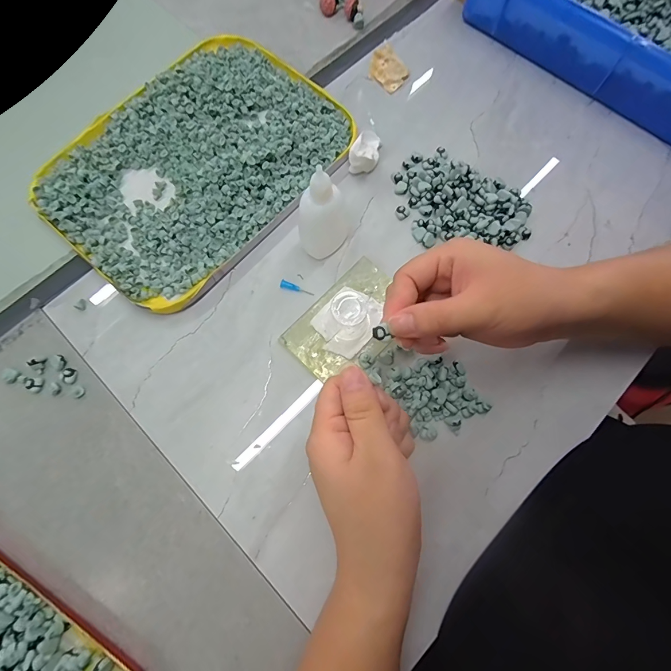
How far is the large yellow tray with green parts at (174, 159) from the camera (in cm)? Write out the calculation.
Edges: (87, 262), (292, 69)
Physical span ≈ 26.6 cm
Span in pixels = √((292 - 87)² + (262 - 69)²) = 282 px
Focal length ≈ 350 px
Distance = focal length × physical span / span in pixels = 350 × 26.6 / 282 = 33.0 cm
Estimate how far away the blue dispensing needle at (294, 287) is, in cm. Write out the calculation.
Edges: (280, 282), (313, 295)
Physical span ≈ 3.1 cm
Span in pixels = √((313 - 280)² + (295 - 282)²) = 35 px
Distance = focal length × physical span / span in pixels = 350 × 3.1 / 35 = 31.0 cm
